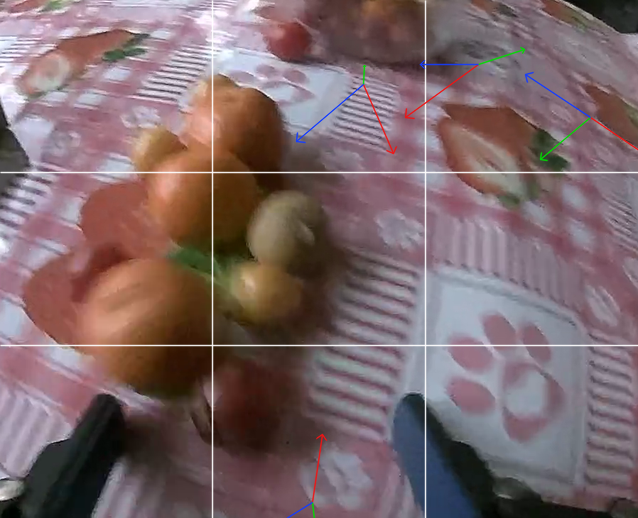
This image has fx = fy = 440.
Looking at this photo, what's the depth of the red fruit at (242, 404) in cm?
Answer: 10.4
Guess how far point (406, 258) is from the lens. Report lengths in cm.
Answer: 15.8
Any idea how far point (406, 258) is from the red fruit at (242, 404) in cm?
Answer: 8.3
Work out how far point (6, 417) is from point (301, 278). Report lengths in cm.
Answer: 10.9
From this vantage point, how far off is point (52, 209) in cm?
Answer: 15.3
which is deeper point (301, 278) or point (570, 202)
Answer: point (570, 202)
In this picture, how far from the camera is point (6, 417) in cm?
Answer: 10.4
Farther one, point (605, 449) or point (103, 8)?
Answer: point (103, 8)
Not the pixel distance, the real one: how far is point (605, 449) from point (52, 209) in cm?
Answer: 23.3
